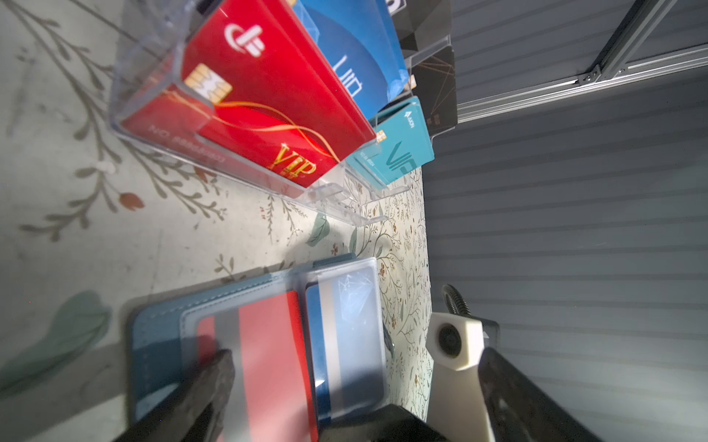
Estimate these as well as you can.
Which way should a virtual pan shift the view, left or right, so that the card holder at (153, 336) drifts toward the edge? Right.
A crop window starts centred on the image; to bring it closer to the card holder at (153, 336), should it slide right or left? Left.
